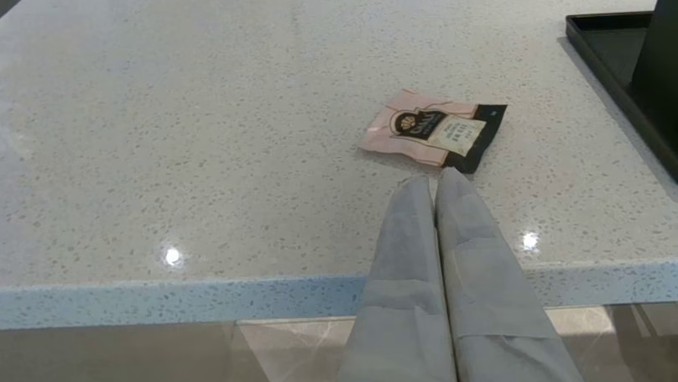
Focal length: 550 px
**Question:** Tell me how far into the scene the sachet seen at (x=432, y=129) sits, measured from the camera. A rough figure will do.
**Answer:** 40 centimeters

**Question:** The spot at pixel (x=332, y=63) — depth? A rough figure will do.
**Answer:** 50 centimeters

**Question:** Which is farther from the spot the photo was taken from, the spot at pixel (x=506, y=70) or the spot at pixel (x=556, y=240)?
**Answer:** the spot at pixel (x=506, y=70)

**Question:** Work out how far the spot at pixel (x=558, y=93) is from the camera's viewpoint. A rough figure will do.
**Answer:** 45 centimeters

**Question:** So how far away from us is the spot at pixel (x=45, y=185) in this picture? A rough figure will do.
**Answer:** 39 centimeters

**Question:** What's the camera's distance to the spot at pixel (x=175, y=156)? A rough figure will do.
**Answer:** 41 centimeters

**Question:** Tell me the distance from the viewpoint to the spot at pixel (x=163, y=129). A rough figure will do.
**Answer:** 43 centimeters

